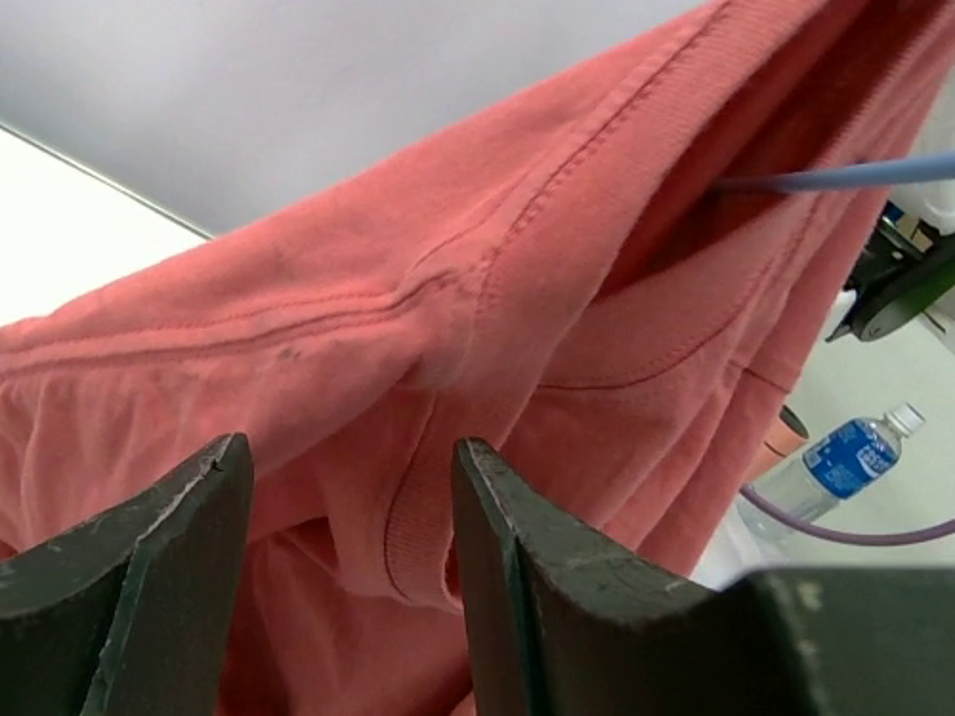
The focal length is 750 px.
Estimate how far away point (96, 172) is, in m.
0.64
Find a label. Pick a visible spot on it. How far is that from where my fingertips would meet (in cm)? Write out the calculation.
Where the fingertips would meet: pixel (348, 450), depth ~ 14.9 cm
Label: pixel (854, 455), depth ~ 75.3 cm
Forward = object depth - fingertip depth = 75.3 - 14.9 = 60.4 cm
Right of the fingertips ~ 49.1 cm
Down from the fingertips ~ 7.4 cm
Straight-line distance = sqrt(forward**2 + right**2 + down**2) = sqrt(60.4**2 + 49.1**2 + 7.4**2) = 78.2 cm
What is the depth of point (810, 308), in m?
0.19
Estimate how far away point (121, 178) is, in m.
0.66
